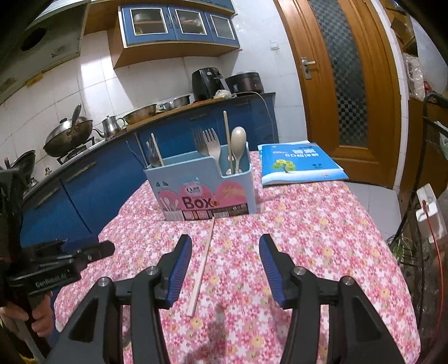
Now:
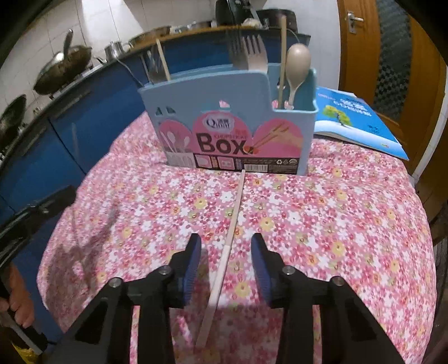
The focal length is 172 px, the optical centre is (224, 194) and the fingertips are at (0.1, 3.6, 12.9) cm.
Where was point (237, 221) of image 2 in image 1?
[210, 245]
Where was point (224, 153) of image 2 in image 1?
[200, 208]
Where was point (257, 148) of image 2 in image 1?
[218, 201]
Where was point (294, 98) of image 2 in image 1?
[239, 165]
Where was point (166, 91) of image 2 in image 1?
[161, 171]
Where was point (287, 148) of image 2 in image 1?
[237, 198]
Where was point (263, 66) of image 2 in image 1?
[217, 148]
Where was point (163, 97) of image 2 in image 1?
[160, 175]
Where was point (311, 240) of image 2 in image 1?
[256, 248]
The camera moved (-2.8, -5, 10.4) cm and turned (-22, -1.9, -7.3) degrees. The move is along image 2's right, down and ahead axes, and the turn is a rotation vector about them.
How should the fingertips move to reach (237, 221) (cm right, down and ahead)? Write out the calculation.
Same point in image 1: (210, 245)
Lens distortion: small
Without the rotation = (210, 245) rotated by (22, 1.9, 7.3) degrees = (214, 176)
Shift in y = 176 − 221 = -45 px
Pixels from centre = 176 − 194 = -18 px
Depth = (focal length × move down − pixels from centre × move ahead) / shift = (172 × (-5) − (-18) × 10.4) / (-45) = (-860 − (-187.2)) / (-45) = -672.8 / (-45) = 15.0 cm
Right of the camera = (x − centre x) × depth / focal length = (237 − 224) × 15.0 / 172 = 1.1 cm
Down from the camera = (y − centre y) × depth / focal length = (221 − 194) × 15.0 / 172 = 2.4 cm
Offset = (right, down, depth) − fingertips = (1.1, 2.4, 15.0) − (0.1, 3.6, 12.9) = (1.0, -1.2, 2.1) cm
Would the fingertips close on that exact spot? no
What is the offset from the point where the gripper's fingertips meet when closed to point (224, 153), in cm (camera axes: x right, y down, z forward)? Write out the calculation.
Same point in image 1: (200, 208)
Lens distortion: too large to triangulate
Estimated depth ≈ 18.3 cm
Right of the camera = (x − centre x) × depth / focal length = (224 − 224) × 18.3 / 172 = 0.0 cm
Down from the camera = (y − centre y) × depth / focal length = (153 − 194) × 18.3 / 172 = -4.4 cm
Offset = (right, down, depth) − fingertips = (0.0, -4.4, 18.3) − (0.1, 3.6, 12.9) = (-0.1, -8.0, 5.4) cm
Would the fingertips close on that exact spot? no
